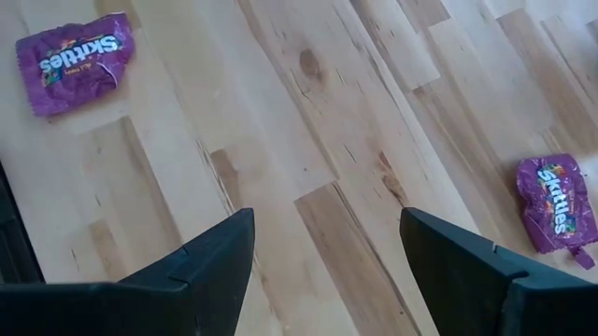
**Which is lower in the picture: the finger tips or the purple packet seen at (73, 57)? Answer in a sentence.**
In the picture, the finger tips appear lower than the purple packet seen at (73, 57).

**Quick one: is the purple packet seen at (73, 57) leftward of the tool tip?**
yes

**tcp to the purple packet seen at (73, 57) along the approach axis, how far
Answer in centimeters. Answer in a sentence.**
In the gripper's forward direction, the gap from the tips to the purple packet seen at (73, 57) measures 15.4 centimeters.

